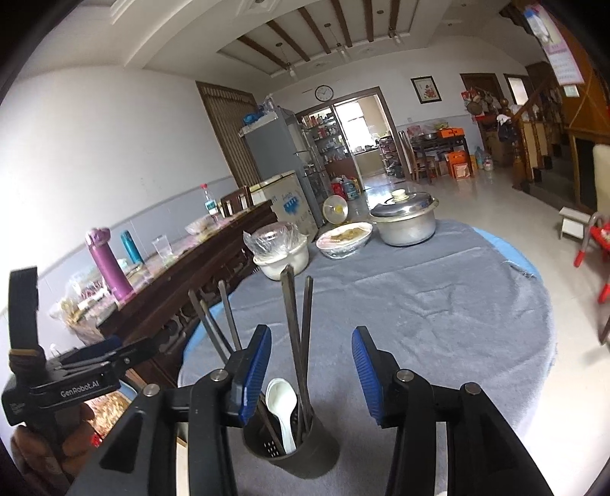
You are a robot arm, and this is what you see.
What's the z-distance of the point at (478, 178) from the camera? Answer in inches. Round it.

It's roughly 114 inches from the lens.

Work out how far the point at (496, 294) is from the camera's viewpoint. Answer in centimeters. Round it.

About 33 centimeters from the camera.

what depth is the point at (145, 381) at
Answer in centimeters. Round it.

It's about 44 centimeters away.

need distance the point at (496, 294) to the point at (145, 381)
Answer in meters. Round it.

About 0.80 meters.

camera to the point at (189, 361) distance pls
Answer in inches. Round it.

Estimated at 19 inches.

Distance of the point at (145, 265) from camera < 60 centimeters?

No

